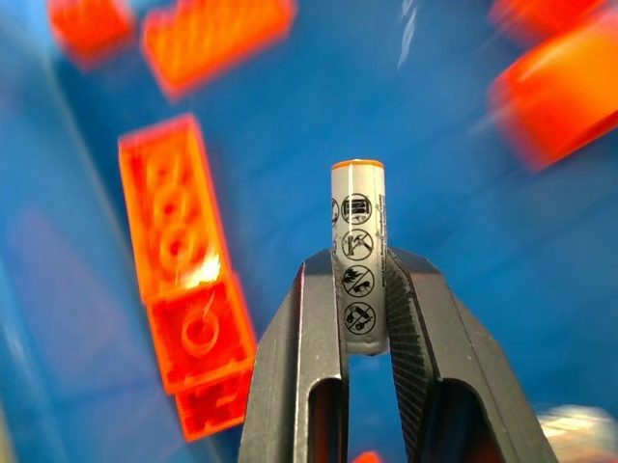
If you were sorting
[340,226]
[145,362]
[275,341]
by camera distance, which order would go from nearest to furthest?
[275,341], [340,226], [145,362]

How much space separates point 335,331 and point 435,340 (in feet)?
0.056

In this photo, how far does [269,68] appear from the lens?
16.0 cm

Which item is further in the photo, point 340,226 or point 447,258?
point 447,258

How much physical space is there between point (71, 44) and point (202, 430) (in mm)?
169

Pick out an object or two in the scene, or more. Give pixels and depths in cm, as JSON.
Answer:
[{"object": "batteries", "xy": [359, 257], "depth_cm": 9.5}]

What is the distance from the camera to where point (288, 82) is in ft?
0.518

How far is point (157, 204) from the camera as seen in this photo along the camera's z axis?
140 mm

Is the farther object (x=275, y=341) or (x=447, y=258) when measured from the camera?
(x=447, y=258)

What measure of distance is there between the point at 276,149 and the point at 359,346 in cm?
8.6

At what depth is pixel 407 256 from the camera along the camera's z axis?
92 millimetres

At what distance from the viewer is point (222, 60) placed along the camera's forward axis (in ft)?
0.533

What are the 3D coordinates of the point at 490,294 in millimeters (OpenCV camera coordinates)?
(62, 21, 127)

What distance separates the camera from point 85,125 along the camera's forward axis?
6.32 inches

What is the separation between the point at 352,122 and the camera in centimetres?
15.0

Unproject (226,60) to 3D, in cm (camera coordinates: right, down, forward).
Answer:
(-3.4, -7.3, 16.3)

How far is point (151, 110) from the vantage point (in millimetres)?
159

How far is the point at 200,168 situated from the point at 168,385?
0.251 ft
